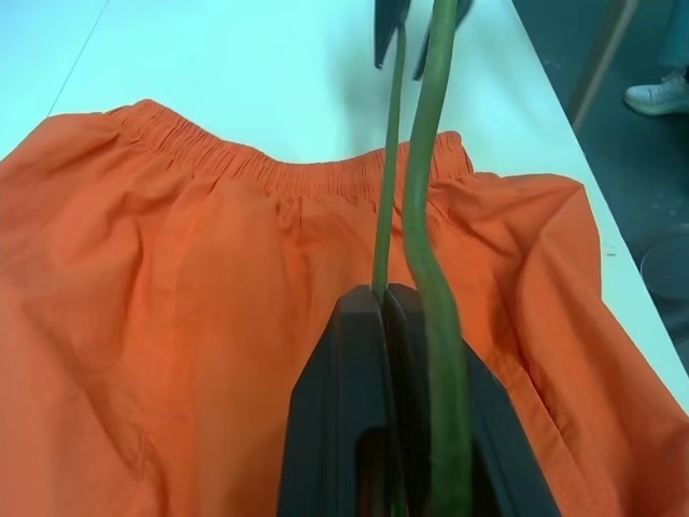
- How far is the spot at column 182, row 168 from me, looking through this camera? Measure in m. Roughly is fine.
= 0.25
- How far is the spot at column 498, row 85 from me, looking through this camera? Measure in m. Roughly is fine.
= 0.29
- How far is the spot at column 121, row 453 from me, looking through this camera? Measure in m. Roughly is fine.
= 0.16
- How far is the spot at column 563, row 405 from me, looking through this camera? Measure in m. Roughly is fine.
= 0.15
